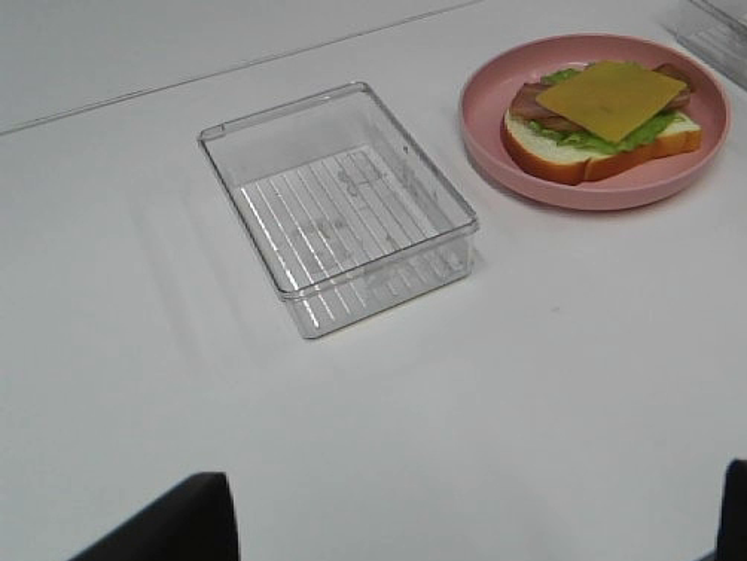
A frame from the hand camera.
Q1. Reply with right or left: which side of the pink plate at [491, 88] is the cheese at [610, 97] on in the image?
A1. right

Q2. i want the cheese at [610, 97] where the sandwich at [590, 122] is. how far left/right, up/down and forward/back in camera terms? Answer in mm.
A2. left by 18, down by 23, back by 15

Q3. Does the width of the sandwich fall short of 60 millimetres?
A3. no

